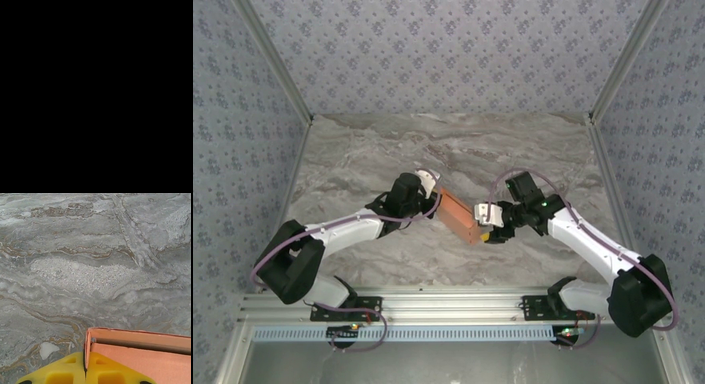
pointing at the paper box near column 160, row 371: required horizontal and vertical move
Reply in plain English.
The offset is 4.2 cm to the right and 0.7 cm down.

